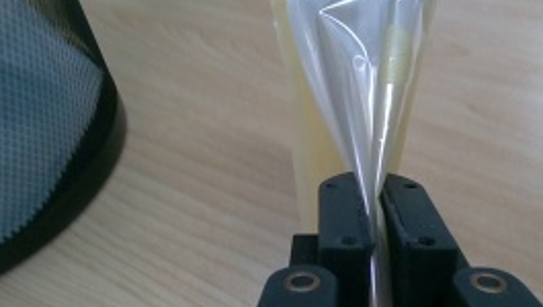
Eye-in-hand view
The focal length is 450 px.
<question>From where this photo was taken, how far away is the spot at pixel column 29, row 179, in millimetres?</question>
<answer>222 millimetres</answer>
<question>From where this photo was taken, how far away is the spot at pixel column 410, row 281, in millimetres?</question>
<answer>71 millimetres</answer>
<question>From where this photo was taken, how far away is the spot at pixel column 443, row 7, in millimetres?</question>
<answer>324 millimetres</answer>
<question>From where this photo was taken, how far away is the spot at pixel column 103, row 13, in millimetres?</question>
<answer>396 millimetres</answer>
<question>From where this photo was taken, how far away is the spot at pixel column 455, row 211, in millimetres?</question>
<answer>200 millimetres</answer>
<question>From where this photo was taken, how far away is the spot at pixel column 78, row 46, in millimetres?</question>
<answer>247 millimetres</answer>
